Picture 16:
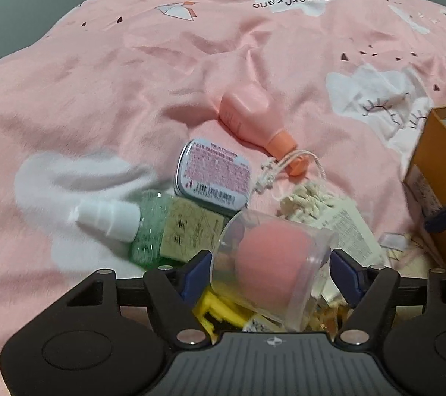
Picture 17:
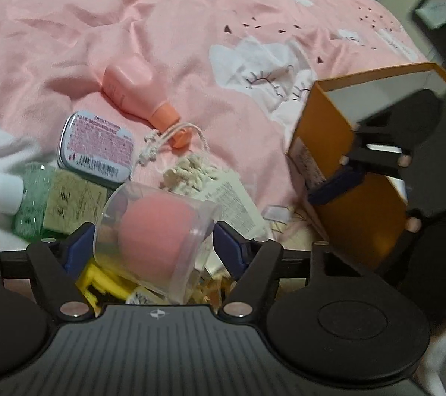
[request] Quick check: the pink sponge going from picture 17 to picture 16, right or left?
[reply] right
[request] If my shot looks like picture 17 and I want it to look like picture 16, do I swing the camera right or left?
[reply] left
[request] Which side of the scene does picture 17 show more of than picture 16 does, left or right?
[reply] right
